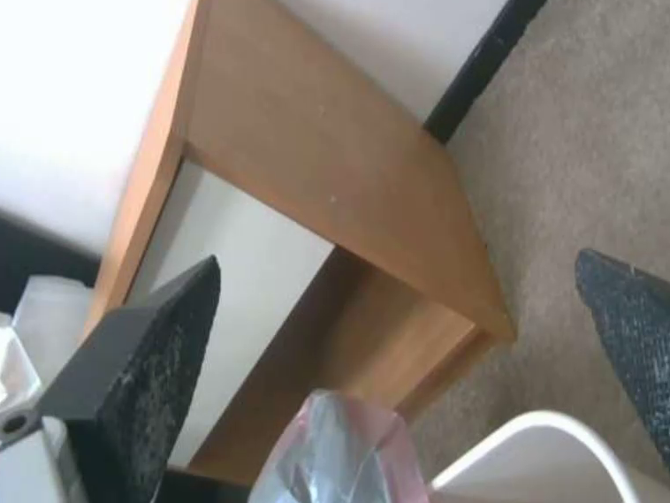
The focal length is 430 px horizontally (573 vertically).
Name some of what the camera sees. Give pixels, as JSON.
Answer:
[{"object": "bag", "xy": [341, 478]}]

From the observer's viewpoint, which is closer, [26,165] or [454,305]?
[454,305]

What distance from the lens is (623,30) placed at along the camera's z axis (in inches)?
20.92

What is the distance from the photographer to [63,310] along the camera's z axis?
0.720 meters

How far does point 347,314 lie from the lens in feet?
2.515

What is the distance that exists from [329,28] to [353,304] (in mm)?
344

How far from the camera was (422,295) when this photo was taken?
2.052ft

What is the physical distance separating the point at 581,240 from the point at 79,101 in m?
0.717

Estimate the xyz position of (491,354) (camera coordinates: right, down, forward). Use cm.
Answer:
(21.4, 10.6, 56.9)

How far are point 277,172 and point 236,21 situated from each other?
0.185 metres

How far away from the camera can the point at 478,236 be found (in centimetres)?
63.1

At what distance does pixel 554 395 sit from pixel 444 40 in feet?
1.423

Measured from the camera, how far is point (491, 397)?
0.555m

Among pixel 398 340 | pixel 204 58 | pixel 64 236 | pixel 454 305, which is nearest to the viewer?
pixel 204 58

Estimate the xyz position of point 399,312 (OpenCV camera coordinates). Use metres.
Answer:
(0.100, 0.071, 0.658)

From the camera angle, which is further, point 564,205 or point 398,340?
point 398,340

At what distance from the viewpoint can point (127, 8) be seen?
59.7cm

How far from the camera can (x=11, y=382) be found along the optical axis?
0.604 meters
